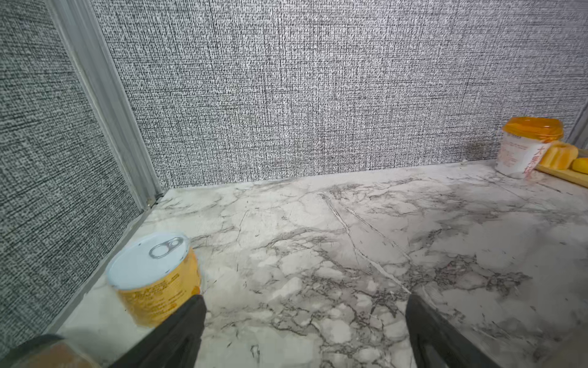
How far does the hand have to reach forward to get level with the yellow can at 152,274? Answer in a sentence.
The yellow can at 152,274 lies ahead of the gripper tips, along the gripper axis, by 7.7 cm.
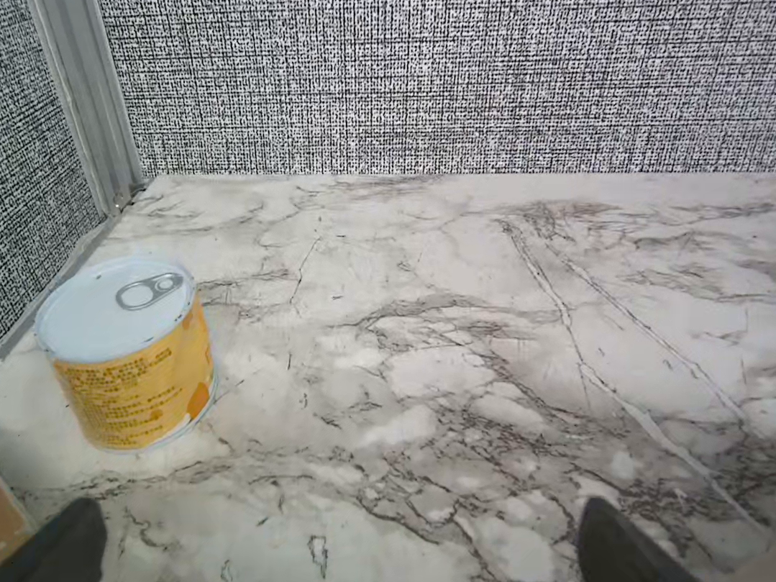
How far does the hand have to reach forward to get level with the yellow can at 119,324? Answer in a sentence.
The yellow can at 119,324 lies ahead of the gripper tips, along the gripper axis, by 12.5 cm.
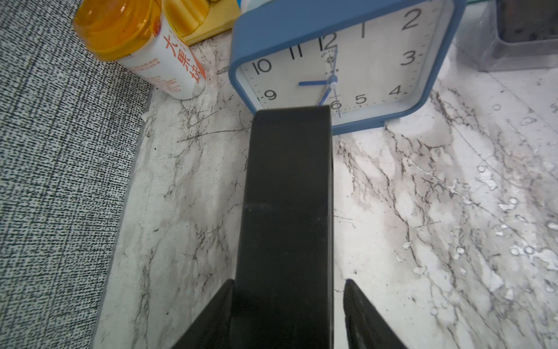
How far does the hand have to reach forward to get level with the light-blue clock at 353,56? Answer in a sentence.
The light-blue clock at 353,56 lies ahead of the gripper tips, along the gripper axis, by 8.4 cm.
